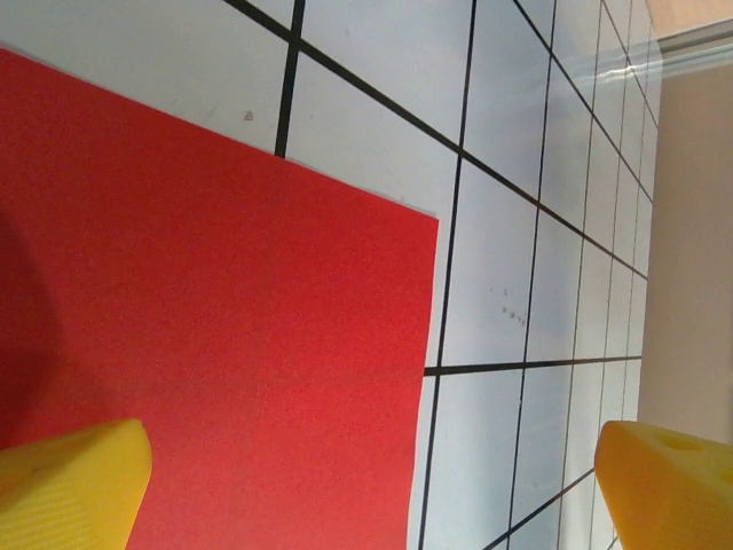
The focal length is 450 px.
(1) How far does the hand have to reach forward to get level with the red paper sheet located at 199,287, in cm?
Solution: Approximately 3.1 cm.
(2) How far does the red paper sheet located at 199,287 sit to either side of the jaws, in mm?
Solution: Left by 43 mm.
